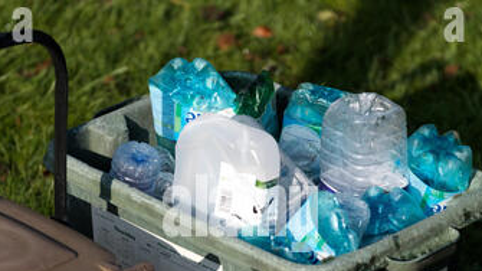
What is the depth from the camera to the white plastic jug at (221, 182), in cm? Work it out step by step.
Edge pixels: (225, 114), (225, 235)
True span across the view ≈ 31.5 cm
Span in pixels = 235 - 114 = 121 px
Focal length ≈ 1080 px
Distance = focal length * true span / span in pixels = 1080 * 31.5 / 121 = 281.2 cm
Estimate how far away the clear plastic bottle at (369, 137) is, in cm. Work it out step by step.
Edge pixels: (360, 92), (360, 194)
True span across the view ≈ 28.3 cm
Span in pixels = 194 - 92 = 102 px
Distance = focal length * true span / span in pixels = 1080 * 28.3 / 102 = 299.6 cm
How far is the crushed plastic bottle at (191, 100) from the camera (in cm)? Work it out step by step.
Edge pixels: (157, 142), (235, 92)
True span across the view ≈ 27.1 cm
Span in pixels = sqrt((235 - 157)^2 + (142 - 92)^2) = 93 px
Distance = focal length * true span / span in pixels = 1080 * 27.1 / 93 = 314.7 cm
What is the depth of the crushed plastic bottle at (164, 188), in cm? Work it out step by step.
Edge pixels: (165, 171), (162, 201)
True span across the view ≈ 8.4 cm
Span in pixels = sqrt((165 - 162)^2 + (201 - 171)^2) = 30 px
Distance = focal length * true span / span in pixels = 1080 * 8.4 / 30 = 302.4 cm
